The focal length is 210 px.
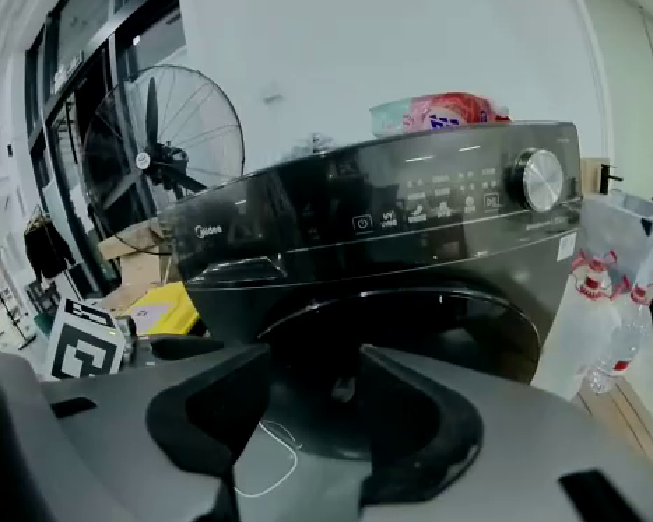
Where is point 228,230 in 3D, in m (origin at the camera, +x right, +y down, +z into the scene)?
(-0.116, -0.035, 0.233)

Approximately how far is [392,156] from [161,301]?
796mm

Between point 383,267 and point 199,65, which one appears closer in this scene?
point 383,267

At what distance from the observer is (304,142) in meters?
0.39

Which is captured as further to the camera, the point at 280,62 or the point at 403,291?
the point at 280,62

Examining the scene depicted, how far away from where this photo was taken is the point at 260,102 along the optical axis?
2.504 ft

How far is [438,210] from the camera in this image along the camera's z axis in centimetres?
18.6

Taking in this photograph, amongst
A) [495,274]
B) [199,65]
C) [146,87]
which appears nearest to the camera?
[495,274]

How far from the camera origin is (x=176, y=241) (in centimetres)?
26.2

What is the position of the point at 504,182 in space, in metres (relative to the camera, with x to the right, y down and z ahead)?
(0.178, -0.074, 0.168)

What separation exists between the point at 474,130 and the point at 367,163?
0.360 ft

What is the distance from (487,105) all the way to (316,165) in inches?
11.55

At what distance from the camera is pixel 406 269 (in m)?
0.22

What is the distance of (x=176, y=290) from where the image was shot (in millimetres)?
670

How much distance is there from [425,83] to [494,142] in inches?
33.35

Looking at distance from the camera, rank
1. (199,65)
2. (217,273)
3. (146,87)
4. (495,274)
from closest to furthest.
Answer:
(495,274), (217,273), (146,87), (199,65)

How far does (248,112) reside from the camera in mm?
785

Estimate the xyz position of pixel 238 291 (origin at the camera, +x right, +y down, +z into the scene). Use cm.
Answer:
(-11.8, 4.3, 27.0)

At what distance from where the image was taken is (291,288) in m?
0.25

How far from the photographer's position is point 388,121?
35.0cm

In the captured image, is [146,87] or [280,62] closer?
[146,87]

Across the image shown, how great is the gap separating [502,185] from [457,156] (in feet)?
0.19

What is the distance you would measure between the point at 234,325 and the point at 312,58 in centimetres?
102.4
